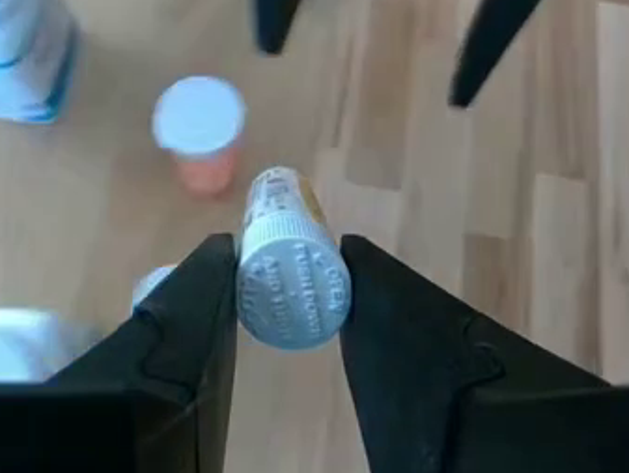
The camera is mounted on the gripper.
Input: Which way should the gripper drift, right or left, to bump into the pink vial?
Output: Left
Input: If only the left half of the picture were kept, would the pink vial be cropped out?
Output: No
